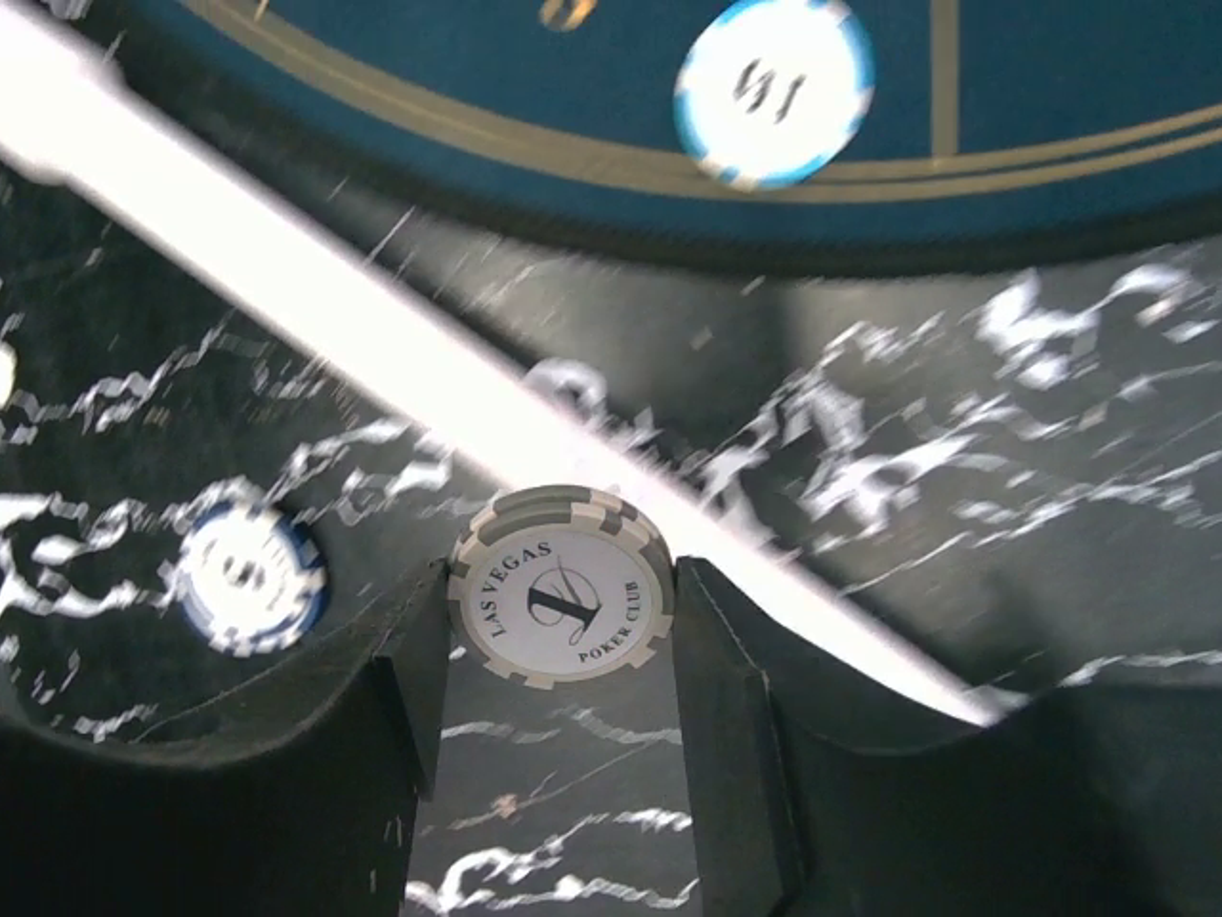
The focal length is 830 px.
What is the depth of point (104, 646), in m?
0.262
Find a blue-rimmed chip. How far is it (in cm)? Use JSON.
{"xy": [251, 572], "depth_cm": 23.4}
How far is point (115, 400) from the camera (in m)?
0.242
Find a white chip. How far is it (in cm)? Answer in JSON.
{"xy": [774, 85], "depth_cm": 18.4}
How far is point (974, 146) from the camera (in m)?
0.180
